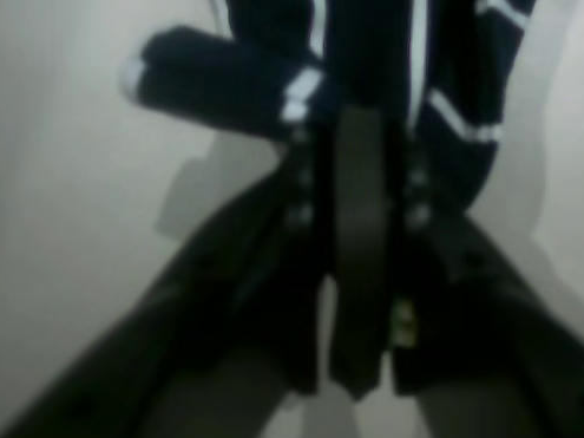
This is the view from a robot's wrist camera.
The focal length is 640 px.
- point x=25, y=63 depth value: 188 mm.
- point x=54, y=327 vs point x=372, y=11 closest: Point x=372, y=11.
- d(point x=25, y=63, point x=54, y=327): 76 mm.
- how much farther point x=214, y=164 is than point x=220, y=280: 93 mm.
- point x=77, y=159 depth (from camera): 186 mm.
